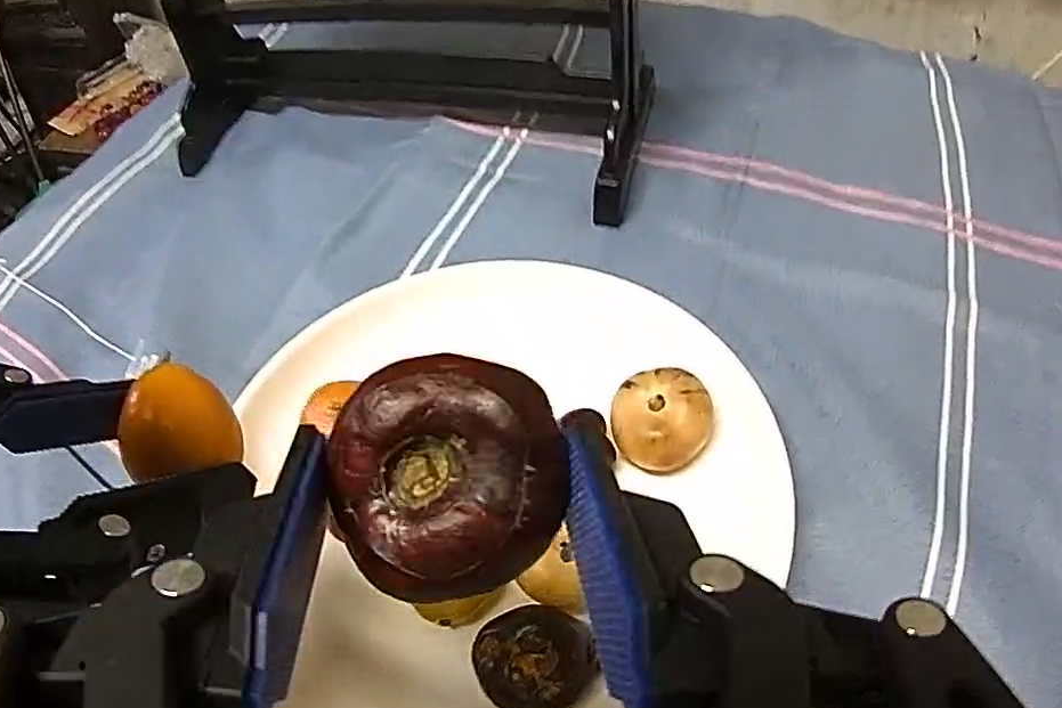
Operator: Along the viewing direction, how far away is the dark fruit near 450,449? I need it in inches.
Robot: That's 4.1 in.
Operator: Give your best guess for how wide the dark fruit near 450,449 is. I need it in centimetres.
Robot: My estimate is 3.7 cm.
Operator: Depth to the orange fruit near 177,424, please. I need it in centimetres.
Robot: It's 17.0 cm away.
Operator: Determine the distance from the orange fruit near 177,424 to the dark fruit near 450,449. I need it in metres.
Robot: Roughly 0.097 m.
